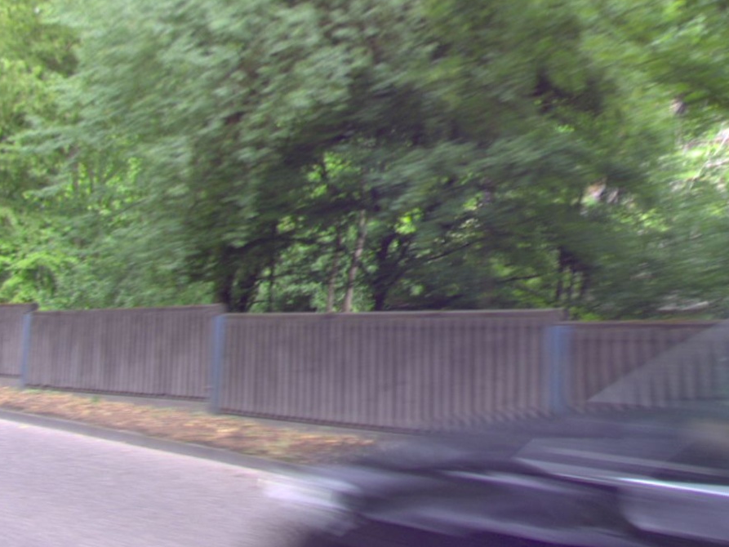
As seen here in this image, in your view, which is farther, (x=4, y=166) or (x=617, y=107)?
(x=4, y=166)

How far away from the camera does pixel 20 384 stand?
1117 cm

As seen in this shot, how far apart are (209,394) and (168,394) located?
0.82 metres

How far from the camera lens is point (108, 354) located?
9.84 meters

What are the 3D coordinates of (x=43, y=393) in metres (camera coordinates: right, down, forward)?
(-4.03, 1.48, 10.73)

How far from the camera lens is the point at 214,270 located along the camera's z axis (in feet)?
45.4

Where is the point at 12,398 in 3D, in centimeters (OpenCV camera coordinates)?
(-448, 156, 1089)

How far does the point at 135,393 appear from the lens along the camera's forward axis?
9.30 meters

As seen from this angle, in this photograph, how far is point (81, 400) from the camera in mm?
10031

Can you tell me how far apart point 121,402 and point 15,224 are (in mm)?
15943

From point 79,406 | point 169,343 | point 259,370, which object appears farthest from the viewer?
point 79,406

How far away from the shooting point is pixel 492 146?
1012cm

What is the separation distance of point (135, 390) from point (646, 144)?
283 inches

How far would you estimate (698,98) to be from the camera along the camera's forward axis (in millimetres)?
9311

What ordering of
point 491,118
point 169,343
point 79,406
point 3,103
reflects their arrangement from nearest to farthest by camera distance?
point 169,343 < point 79,406 < point 491,118 < point 3,103

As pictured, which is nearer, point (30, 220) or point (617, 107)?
point (617, 107)

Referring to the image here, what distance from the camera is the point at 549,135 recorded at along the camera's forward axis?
855 cm

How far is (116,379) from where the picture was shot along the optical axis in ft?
31.7

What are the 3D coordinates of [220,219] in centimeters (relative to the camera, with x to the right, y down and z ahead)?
(-195, -73, 1145)

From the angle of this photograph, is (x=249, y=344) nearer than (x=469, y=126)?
Yes

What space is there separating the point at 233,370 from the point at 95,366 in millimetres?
2511

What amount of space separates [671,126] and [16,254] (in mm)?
19056

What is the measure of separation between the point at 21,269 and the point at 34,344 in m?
13.3
